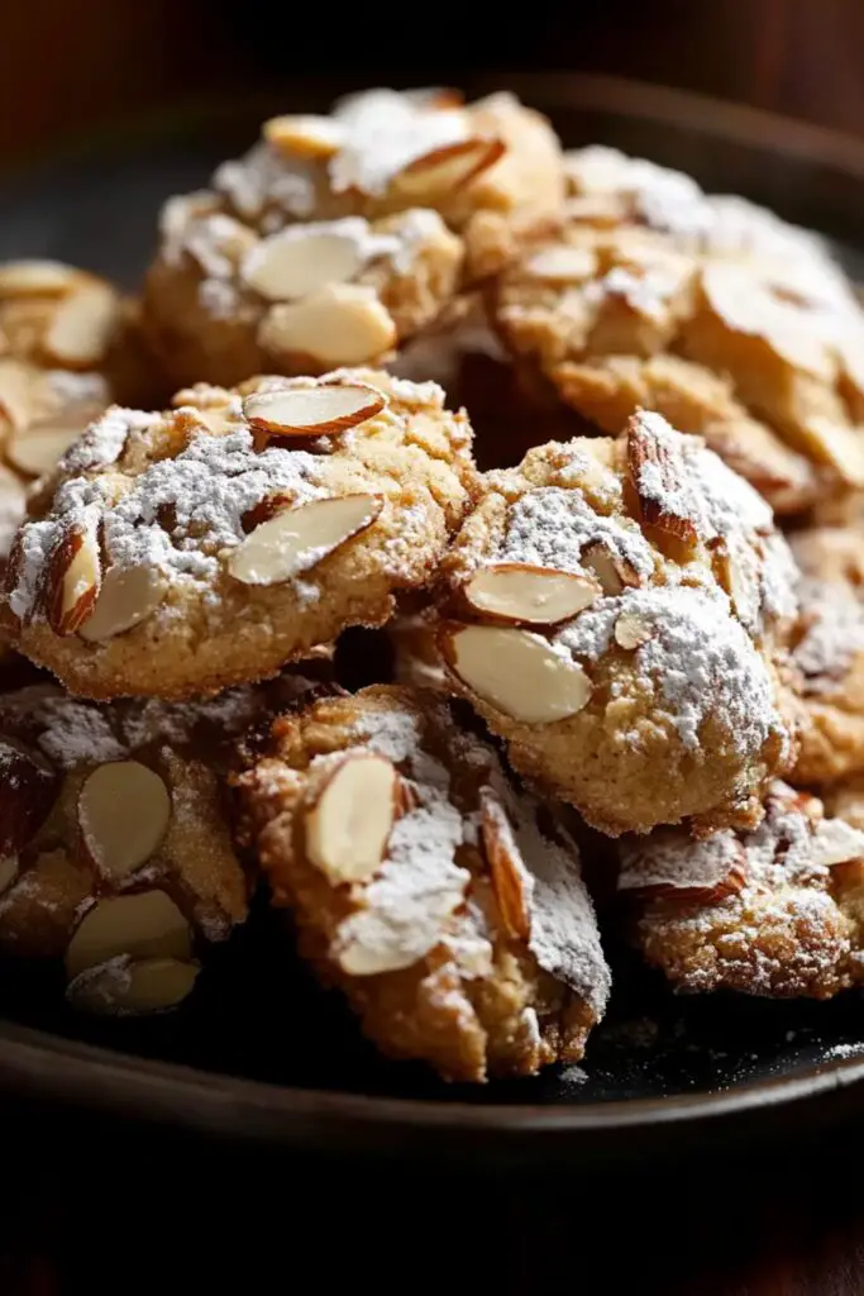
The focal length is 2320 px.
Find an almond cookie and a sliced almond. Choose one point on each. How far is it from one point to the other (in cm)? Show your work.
Almond cookie: pixel (626, 627), depth ~ 30.1 cm
Sliced almond: pixel (505, 867), depth ~ 29.6 cm
Offset across the image ~ 3.5 cm
Depth offset = 30.1 - 29.6 = 0.5 cm
Straight-line distance = sqrt(offset across the image**2 + depth offset**2) = sqrt(3.5**2 + 0.5**2) = 3.5 cm
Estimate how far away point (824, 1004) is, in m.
0.317
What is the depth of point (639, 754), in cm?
29.7
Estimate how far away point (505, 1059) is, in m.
0.295
